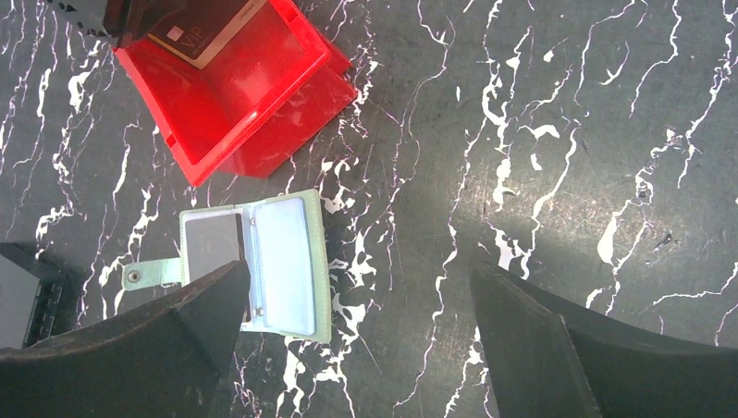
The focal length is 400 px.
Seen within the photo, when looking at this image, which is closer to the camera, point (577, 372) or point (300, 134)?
point (577, 372)

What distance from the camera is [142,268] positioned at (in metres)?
0.352

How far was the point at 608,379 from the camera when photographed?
6.8 cm

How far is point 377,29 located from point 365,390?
26.5 cm

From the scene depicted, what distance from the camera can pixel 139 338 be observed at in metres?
0.082

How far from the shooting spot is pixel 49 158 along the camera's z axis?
0.417 meters

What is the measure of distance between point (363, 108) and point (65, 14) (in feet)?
0.613

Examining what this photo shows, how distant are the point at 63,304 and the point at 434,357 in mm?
381

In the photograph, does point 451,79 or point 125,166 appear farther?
point 125,166

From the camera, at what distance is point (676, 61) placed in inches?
9.21

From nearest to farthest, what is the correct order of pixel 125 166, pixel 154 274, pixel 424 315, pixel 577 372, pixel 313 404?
pixel 577 372 < pixel 424 315 < pixel 313 404 < pixel 154 274 < pixel 125 166

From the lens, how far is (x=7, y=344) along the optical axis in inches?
15.40

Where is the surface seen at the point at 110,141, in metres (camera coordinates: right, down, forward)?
(-0.253, -0.066, 0.387)

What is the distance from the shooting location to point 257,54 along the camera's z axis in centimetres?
32.9

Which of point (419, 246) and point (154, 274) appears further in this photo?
point (154, 274)

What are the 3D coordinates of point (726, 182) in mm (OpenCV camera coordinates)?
(198, -15, 223)

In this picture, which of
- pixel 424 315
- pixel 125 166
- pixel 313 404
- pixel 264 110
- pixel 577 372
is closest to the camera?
pixel 577 372

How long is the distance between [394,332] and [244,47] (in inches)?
10.17

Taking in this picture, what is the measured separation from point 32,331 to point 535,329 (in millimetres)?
486

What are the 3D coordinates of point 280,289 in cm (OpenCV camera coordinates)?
(-6.4, 5.9, 28.9)

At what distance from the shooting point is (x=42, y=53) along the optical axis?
42.7 cm

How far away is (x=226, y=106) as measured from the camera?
33.6 centimetres

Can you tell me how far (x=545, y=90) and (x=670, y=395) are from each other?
0.779 feet
